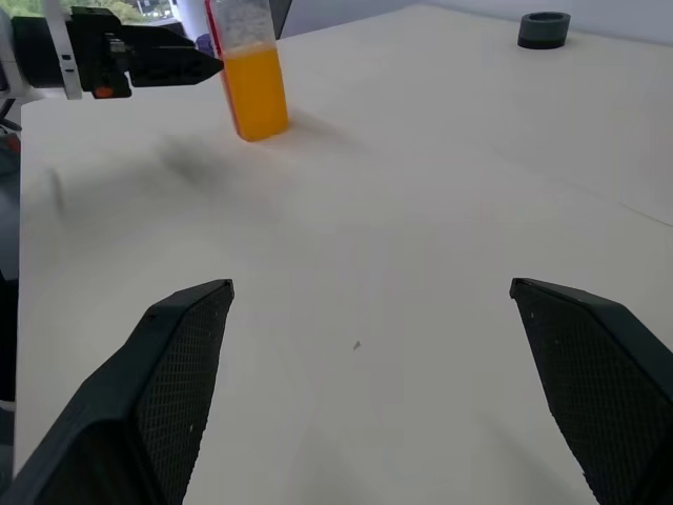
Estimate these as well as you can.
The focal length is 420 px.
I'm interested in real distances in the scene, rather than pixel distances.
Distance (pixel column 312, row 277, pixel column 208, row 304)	7 inches.
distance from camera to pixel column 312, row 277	10 inches.
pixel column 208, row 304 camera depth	3 inches.
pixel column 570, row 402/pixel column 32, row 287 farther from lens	Pixel column 32, row 287.
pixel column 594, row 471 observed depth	3 inches.
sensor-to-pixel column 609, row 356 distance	3 inches.
